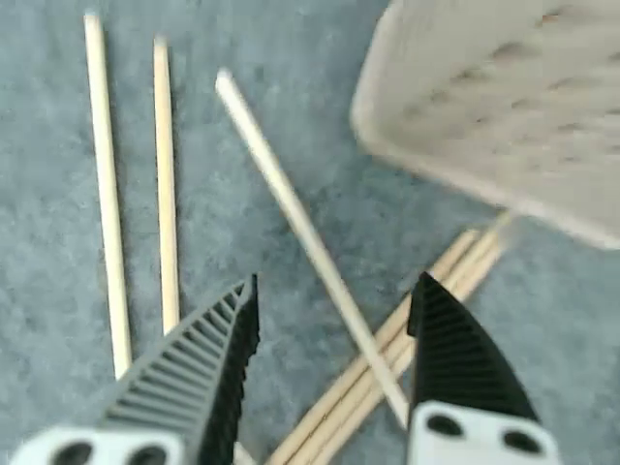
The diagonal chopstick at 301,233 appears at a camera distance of 178 mm.
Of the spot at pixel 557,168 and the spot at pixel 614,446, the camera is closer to the spot at pixel 557,168.
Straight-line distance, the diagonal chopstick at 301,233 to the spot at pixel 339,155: 37 mm.
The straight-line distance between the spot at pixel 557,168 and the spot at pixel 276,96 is 107 mm.
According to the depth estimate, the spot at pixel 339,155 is 184 mm from the camera.
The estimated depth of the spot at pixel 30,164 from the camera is 159 mm.
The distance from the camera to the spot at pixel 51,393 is 157 mm.
